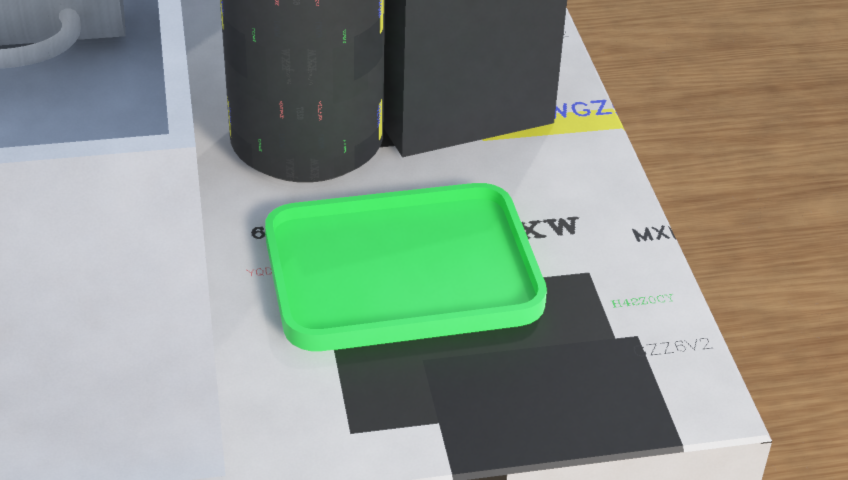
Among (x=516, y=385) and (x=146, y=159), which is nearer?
(x=146, y=159)

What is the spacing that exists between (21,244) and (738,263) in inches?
64.11

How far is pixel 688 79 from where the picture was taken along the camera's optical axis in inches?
93.33

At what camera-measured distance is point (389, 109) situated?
0.777 metres

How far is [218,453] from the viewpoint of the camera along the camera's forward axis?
23.74 inches

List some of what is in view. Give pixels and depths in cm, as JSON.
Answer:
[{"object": "tray", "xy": [402, 266], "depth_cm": 70.8}]

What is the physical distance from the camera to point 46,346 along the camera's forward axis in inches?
21.59

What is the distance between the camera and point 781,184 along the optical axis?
217.4cm

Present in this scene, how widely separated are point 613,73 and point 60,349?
74.92 inches

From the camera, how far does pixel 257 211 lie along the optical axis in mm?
740

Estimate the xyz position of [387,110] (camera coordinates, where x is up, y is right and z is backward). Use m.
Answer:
(0.068, -0.019, -0.780)

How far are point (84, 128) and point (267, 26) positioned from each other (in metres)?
0.144

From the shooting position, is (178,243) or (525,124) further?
(525,124)

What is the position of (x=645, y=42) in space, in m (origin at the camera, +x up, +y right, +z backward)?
(0.324, 0.364, -2.447)

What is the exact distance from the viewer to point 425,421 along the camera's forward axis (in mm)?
638

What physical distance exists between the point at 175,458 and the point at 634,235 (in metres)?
0.260

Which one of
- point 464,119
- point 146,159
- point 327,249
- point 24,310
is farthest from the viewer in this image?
point 464,119

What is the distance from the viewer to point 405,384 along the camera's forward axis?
0.654 m
